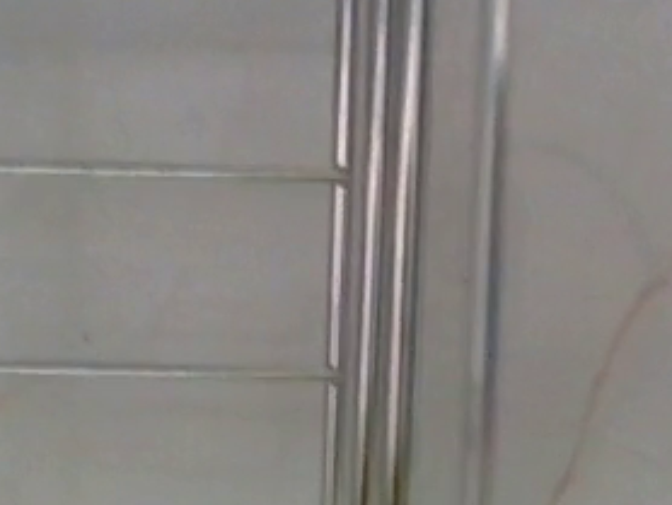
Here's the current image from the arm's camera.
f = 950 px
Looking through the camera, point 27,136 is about 174 millimetres away.
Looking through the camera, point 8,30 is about 174 millimetres away.
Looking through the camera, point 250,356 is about 171 millimetres away.
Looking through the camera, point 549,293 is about 166 millimetres away.
